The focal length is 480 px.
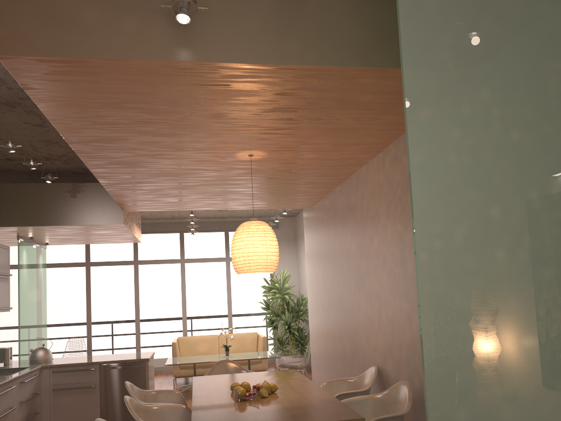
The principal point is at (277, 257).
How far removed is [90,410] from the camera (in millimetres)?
5583

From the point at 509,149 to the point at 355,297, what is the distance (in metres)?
3.64

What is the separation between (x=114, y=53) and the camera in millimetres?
2440

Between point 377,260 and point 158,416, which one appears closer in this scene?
point 158,416

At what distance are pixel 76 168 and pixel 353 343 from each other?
169 inches

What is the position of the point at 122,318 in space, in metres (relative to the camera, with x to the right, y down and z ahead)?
(-3.40, 1.33, 10.62)

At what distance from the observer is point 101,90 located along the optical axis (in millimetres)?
2791

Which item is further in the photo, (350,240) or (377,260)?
(350,240)

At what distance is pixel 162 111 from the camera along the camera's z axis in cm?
313

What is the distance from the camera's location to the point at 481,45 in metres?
1.59

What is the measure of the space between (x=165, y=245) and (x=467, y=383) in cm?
995

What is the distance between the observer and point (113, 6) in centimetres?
246

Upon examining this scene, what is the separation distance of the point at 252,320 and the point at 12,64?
9.02m

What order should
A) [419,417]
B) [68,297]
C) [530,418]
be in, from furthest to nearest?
[68,297] → [419,417] → [530,418]

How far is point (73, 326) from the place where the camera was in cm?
1045

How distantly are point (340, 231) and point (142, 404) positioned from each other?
2888 millimetres

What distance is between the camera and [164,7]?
2504mm

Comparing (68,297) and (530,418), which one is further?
(68,297)

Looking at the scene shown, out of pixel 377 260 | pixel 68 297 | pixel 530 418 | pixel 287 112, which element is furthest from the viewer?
pixel 68 297

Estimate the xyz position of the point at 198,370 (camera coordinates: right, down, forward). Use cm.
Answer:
(-147, 210, 899)

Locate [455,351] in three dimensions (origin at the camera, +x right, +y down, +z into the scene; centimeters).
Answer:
(55, 29, 149)

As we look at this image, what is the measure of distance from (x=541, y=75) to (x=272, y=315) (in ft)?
27.7

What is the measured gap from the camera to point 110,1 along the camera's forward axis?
8.07 ft
